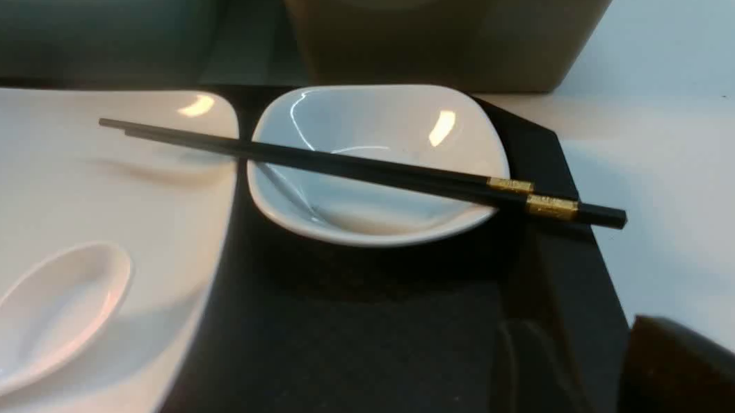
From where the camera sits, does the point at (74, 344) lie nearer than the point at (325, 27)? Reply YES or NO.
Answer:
YES
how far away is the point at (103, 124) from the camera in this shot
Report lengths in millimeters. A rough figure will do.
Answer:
about 360 mm
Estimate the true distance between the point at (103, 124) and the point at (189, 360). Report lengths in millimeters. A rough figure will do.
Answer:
about 165 mm
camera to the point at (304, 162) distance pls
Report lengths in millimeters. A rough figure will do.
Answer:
about 320 mm
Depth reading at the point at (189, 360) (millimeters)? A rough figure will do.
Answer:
about 267 mm
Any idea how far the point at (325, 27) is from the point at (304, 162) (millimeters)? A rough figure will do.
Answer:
about 110 mm
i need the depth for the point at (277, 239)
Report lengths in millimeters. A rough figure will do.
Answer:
about 321 mm
